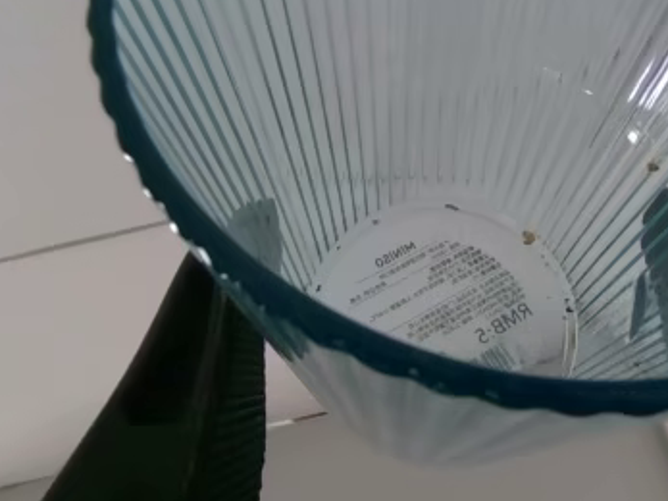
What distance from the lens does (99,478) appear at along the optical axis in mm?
73

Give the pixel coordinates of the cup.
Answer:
(539, 151)

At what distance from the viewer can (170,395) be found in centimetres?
8.1

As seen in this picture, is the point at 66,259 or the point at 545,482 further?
the point at 545,482

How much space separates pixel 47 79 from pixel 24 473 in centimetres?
51.7

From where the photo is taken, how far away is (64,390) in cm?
58.8

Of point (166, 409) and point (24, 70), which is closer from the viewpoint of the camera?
point (166, 409)

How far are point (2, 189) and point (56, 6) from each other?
0.135 m

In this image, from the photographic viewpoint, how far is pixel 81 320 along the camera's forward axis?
0.512m

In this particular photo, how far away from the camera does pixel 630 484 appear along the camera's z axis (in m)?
0.645

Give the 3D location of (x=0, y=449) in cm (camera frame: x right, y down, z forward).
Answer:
(-32.6, 19.7, 65.7)

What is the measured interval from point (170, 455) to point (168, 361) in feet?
0.046

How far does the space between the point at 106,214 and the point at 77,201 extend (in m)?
0.019

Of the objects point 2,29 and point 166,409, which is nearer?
point 166,409

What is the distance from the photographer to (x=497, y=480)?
2.239ft

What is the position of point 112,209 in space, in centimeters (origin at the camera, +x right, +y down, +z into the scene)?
(-14.2, -2.7, 42.4)

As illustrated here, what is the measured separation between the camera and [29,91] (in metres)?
0.352

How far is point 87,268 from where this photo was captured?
0.466 m
